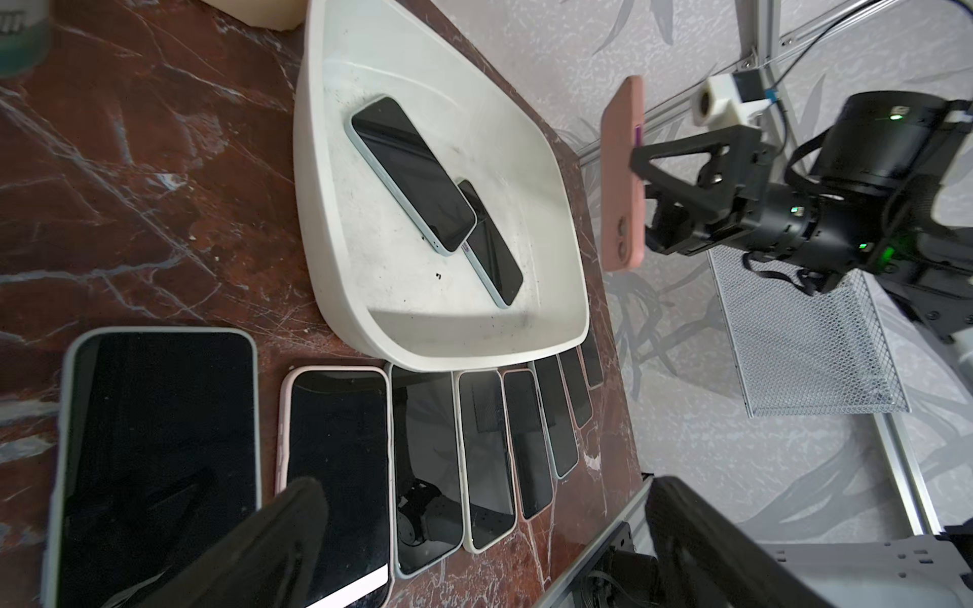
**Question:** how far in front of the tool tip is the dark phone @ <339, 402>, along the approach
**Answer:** 0.119 meters

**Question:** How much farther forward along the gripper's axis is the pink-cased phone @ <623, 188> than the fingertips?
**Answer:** 0.231 meters

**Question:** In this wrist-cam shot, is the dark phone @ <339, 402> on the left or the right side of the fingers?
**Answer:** Left

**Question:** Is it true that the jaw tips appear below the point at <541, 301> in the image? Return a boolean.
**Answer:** True

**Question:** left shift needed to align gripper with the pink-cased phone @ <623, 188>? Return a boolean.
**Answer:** False

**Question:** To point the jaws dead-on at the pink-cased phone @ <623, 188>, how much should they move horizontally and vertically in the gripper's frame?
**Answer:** 0.116 meters right, then 0.039 meters up

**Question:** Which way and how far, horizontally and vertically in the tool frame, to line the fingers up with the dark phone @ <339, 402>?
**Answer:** 0.100 meters left, then 0.076 meters down

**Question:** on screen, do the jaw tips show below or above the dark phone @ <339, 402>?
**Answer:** Below

